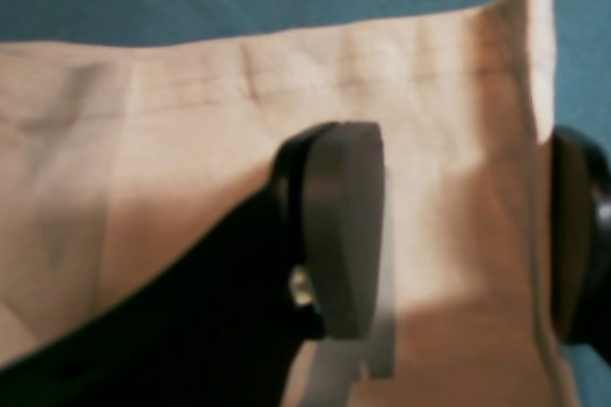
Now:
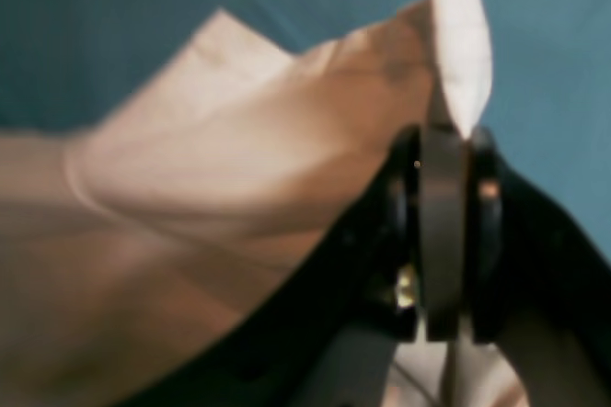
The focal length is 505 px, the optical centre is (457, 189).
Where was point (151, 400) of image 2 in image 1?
on the gripper
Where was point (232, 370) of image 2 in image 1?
on the gripper
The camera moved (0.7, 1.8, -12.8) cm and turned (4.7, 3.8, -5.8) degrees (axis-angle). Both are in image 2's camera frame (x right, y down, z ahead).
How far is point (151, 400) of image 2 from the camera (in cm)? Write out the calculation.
Same point in image 1: it moves with the camera, so can't triangulate
Estimated depth ~ 5.3 cm
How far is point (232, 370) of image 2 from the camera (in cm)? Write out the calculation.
Same point in image 1: it moves with the camera, so can't triangulate
Estimated depth ~ 5.8 cm
